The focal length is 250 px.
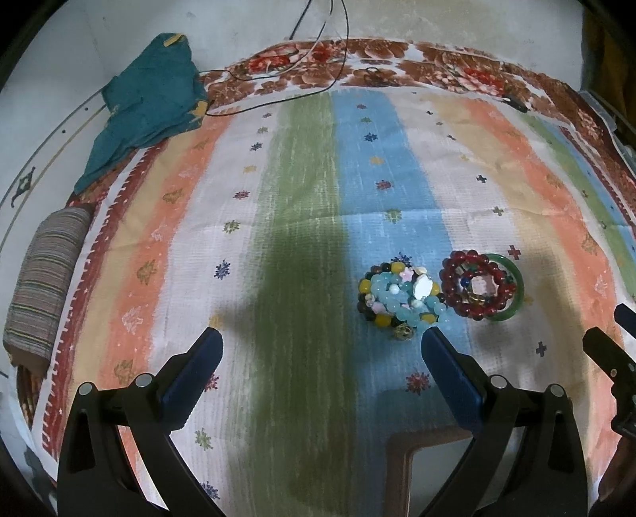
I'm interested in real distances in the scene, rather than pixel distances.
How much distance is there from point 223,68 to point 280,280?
0.836 meters

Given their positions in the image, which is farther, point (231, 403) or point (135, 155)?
point (135, 155)

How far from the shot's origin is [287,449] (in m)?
0.152

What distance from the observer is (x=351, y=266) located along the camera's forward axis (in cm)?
23.9

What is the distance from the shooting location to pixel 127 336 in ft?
0.709

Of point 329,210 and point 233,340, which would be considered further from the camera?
point 329,210

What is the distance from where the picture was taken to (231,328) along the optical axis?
0.214 m

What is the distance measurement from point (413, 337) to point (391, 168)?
0.729 ft

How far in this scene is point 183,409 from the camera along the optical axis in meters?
0.065

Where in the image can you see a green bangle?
(519, 289)

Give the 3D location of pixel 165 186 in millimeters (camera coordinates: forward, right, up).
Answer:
(352, -276, 134)

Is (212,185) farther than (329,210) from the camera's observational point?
Yes

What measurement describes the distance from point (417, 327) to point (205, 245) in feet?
0.803

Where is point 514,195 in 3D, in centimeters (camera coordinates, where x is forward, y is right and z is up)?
(25.7, 27.3, 9.5)

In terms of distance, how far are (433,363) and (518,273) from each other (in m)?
0.198

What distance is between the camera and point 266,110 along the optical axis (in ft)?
1.445

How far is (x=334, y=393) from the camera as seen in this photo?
176 millimetres

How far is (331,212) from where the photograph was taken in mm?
275
